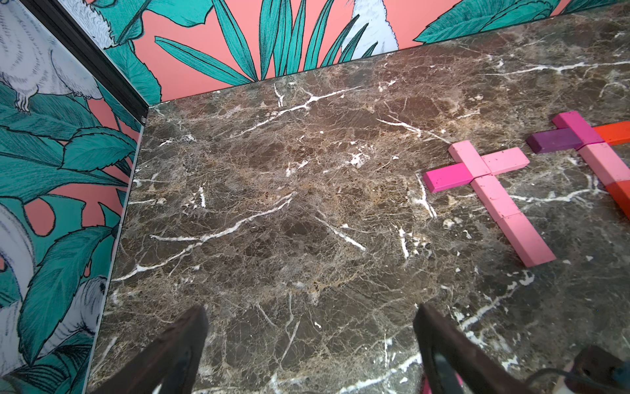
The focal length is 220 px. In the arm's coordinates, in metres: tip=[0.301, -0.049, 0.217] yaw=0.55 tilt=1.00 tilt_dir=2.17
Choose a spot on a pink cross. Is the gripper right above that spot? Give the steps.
Pink cross: at (475, 170)
Spot straight below the gripper: (323, 325)
Offset right in the image ≈ 0.233 m
Offset up in the image ≈ 0.187 m
Image right, in the arm's axes = (cos(yaw), sin(yaw)) = (cos(0.55), sin(0.55)) = (0.853, 0.523)
Image up, in the arm's axes = (-sin(yaw), cos(yaw)) = (-0.523, 0.853)
Move = offset right × image right + offset up × image up = 0.233 × (0.853, 0.523) + 0.187 × (-0.523, 0.853) = (0.101, 0.281) m
Goal = tip + move = (0.301, -0.049) + (0.101, 0.281) = (0.402, 0.232) m
Length of the move = √(0.101² + 0.281²) = 0.299 m
Lined up (within 0.02 m)? 0.299 ≥ 0.02, so no
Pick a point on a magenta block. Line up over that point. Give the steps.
Magenta block: at (449, 177)
Spot straight below the gripper: (323, 325)
Offset right in the image ≈ 0.193 m
Offset up in the image ≈ 0.179 m
Image right, in the arm's axes = (cos(yaw), sin(yaw)) = (cos(0.55), sin(0.55)) = (0.853, 0.523)
Image up, in the arm's axes = (-sin(yaw), cos(yaw)) = (-0.523, 0.853)
Move = offset right × image right + offset up × image up = 0.193 × (0.853, 0.523) + 0.179 × (-0.523, 0.853) = (0.071, 0.254) m
Goal = tip + move = (0.301, -0.049) + (0.071, 0.254) = (0.372, 0.205) m
Length of the move = √(0.071² + 0.254²) = 0.264 m
Lined up before moving (within 0.02 m)? 0.264 ≥ 0.02, so no
